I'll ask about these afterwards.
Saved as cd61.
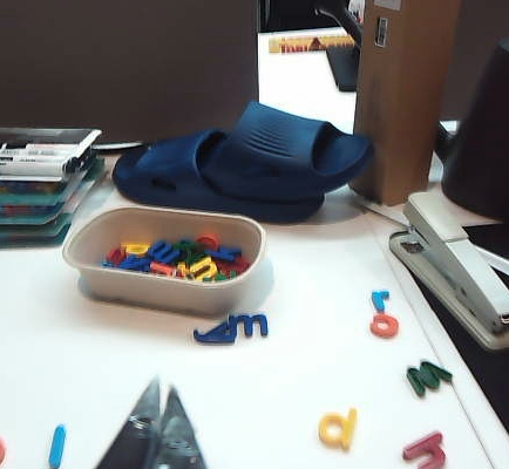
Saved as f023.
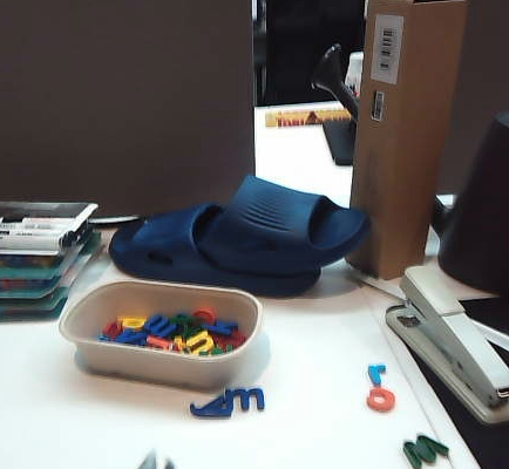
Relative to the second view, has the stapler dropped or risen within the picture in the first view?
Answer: risen
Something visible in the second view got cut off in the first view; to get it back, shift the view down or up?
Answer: up
